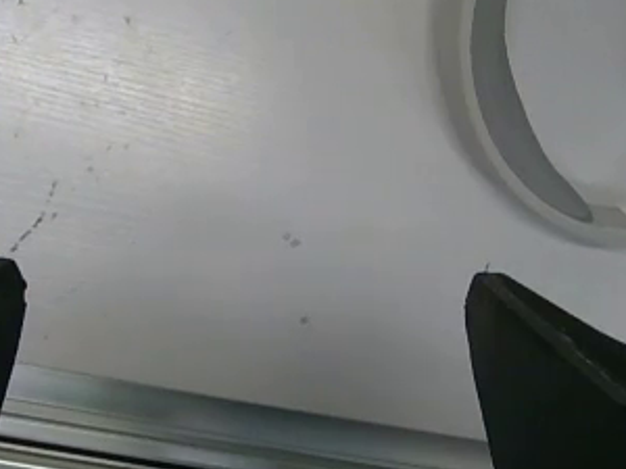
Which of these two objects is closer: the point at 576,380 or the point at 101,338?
the point at 576,380

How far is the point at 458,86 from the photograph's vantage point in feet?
1.354

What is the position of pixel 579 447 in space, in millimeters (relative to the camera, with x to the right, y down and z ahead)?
(30, 24, 96)

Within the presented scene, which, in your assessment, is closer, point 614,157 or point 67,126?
point 67,126

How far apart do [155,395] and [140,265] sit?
65 millimetres

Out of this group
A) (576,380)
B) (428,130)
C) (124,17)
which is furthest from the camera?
(428,130)

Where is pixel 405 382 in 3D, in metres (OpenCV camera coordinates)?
(0.047, 0.075, 0.422)

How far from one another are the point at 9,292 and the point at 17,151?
0.260 meters

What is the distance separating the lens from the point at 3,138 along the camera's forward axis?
38.3 centimetres

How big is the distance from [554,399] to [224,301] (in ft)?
1.016

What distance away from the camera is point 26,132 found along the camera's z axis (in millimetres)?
384

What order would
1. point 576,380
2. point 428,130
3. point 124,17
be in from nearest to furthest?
1. point 576,380
2. point 124,17
3. point 428,130

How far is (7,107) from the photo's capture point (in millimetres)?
382

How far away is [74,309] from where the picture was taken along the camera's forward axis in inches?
15.56

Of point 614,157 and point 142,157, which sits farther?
point 614,157

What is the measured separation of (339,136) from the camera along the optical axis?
406 millimetres

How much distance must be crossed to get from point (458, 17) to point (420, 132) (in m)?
0.061

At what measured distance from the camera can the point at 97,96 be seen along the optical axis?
387mm

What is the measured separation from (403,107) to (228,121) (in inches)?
3.45

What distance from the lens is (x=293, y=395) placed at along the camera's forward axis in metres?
0.414

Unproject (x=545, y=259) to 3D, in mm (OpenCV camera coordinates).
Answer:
(119, 12, 427)

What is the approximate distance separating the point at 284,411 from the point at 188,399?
4.8 centimetres

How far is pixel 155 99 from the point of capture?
0.391 meters
